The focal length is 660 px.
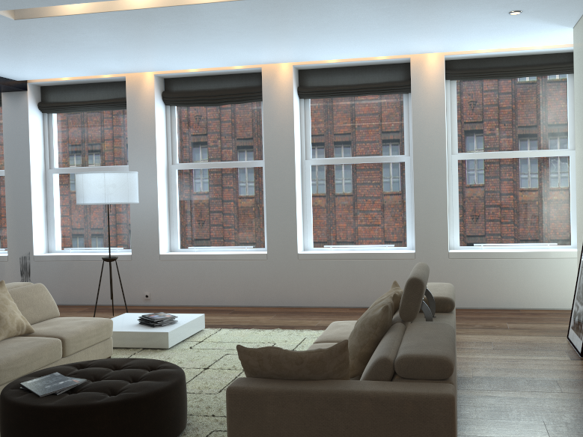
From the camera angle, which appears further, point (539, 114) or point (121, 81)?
point (121, 81)

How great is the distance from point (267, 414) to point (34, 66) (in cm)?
634

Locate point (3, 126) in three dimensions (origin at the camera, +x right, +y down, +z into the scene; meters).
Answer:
(-3.91, -1.26, 9.18)

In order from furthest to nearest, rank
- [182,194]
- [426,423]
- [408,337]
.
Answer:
[182,194] → [408,337] → [426,423]

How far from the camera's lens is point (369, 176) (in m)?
8.33

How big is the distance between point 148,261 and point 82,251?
1.19m

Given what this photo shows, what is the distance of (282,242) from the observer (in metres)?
8.30

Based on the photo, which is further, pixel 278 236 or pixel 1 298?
pixel 278 236

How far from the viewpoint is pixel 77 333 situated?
5.40 metres

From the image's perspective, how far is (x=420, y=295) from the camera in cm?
374

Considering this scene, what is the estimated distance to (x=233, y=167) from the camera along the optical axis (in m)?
8.75

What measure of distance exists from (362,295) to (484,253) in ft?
5.06

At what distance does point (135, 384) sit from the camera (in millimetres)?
3888

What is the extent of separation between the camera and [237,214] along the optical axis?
28.8 ft

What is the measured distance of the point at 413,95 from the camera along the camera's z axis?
7.83 m

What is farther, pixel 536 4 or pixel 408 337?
pixel 536 4

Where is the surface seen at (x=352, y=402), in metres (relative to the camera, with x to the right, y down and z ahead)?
(0.26, 0.79, 2.83)

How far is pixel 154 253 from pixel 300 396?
6.12 meters

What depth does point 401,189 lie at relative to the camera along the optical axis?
8237mm

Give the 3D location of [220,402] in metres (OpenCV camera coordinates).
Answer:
(-0.48, 1.25, 4.59)

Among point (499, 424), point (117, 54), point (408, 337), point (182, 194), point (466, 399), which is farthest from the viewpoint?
point (182, 194)

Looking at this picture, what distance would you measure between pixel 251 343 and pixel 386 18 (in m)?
3.27

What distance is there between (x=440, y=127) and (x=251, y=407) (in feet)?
18.1
